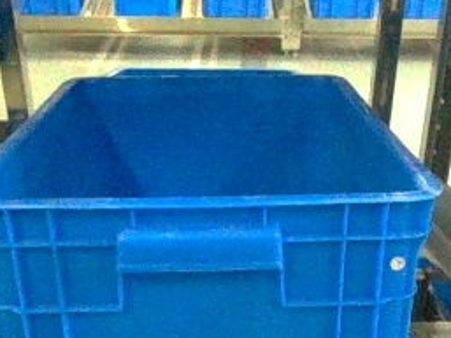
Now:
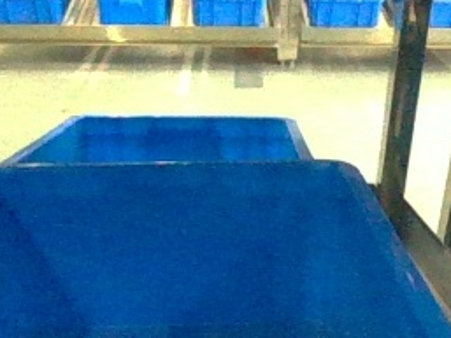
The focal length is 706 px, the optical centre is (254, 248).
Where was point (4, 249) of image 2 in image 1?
[89, 137]
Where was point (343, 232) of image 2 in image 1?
[337, 123]
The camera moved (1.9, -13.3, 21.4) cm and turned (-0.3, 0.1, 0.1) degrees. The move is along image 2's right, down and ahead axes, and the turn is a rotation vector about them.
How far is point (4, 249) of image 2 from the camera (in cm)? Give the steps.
Same point in image 1: (89, 137)
Lens distortion: small
Without the rotation = (89, 137) rotated by (0.3, -0.1, -0.1) degrees = (87, 133)
Disparity in y = 133 - 249 = -116 px
Pixels from centre = 133 - 248 = -115 px
Depth = (focal length * move down - pixels from centre * move ahead) / disparity = (706 * (-13.3) - (-115) * 21.4) / (-116) = (-9389.8 - (-2461)) / (-116) = -6928.8 / (-116) = 59.7 cm
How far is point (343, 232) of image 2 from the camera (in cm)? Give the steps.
Same point in image 1: (337, 123)
Lens distortion: small
Without the rotation = (337, 123) rotated by (0.3, -0.1, -0.1) degrees = (336, 119)
Disparity in y = 119 - 232 = -113 px
Pixels from centre = 119 - 248 = -129 px
Depth = (focal length * move down - pixels from centre * move ahead) / disparity = (706 * (-13.3) - (-129) * 21.4) / (-113) = (-9389.8 - (-2760.6)) / (-113) = -6629.2 / (-113) = 58.7 cm
